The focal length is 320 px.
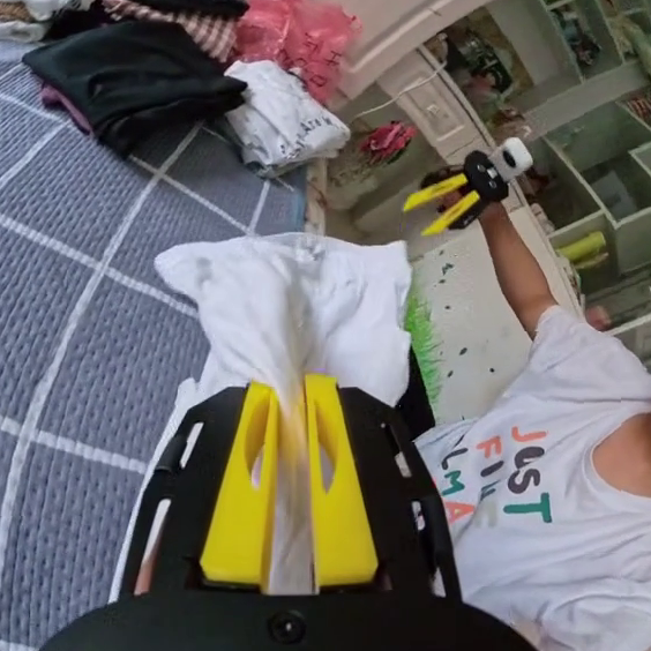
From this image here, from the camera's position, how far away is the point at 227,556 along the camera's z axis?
0.055 m

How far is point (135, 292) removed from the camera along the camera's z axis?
0.289 m

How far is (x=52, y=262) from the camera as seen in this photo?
0.778ft

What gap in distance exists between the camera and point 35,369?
0.637ft

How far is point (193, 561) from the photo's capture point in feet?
0.173

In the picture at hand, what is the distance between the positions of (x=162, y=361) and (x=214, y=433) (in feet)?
0.755

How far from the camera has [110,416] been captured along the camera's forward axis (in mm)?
225

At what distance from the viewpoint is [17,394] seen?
0.578ft

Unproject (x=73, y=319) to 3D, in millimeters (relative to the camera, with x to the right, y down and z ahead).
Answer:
(-221, -13, 235)

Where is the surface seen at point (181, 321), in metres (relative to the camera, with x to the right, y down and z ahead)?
(-0.146, -0.007, 0.313)

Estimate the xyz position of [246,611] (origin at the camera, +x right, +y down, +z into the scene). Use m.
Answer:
(-0.013, 0.048, 0.040)

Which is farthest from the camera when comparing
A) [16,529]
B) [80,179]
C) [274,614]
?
[80,179]

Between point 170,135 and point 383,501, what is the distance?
0.524m

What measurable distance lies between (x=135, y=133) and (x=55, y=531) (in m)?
0.429

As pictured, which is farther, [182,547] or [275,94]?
[275,94]

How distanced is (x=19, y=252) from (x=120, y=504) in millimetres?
249

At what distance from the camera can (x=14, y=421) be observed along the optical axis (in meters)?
0.166

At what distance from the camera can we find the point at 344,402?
4.17 inches

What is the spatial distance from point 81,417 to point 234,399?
20.2 cm

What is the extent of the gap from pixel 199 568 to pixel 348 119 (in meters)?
1.239

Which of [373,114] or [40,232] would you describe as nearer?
[40,232]

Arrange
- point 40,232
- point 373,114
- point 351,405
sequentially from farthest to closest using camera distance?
point 373,114, point 40,232, point 351,405

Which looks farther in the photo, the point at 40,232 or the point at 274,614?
the point at 40,232
